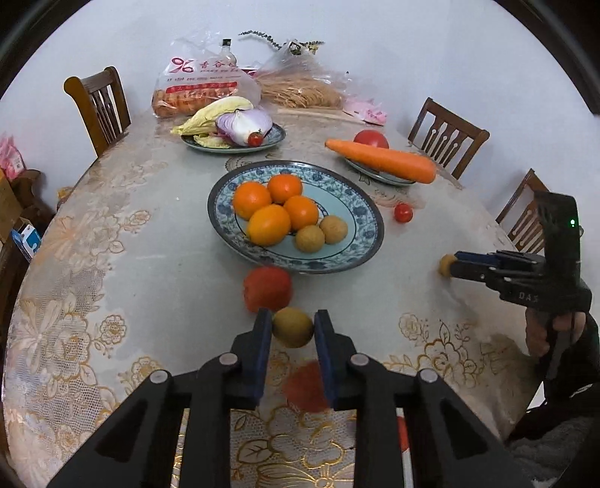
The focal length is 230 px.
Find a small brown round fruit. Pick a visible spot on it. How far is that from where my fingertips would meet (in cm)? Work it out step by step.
Where the fingertips would meet: at (289, 316), depth ≈ 13.1 cm
Small brown round fruit: at (291, 327), depth ≈ 10.8 cm
Forward = object depth − fingertip depth = 10.8 − 13.1 = -2.3 cm
Right of the fingertips ≈ 0.1 cm
Down from the fingertips ≈ 0.0 cm
Distance = √(forward² + right² + down²) = √((-2.3)² + 0.1² + 0.0²) = 2.3 cm
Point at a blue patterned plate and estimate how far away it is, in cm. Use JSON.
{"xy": [359, 210], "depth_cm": 24.5}
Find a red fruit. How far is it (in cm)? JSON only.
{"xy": [266, 288], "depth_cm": 14.2}
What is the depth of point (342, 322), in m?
0.165
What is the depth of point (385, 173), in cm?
32.4
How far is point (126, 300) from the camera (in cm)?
14.4
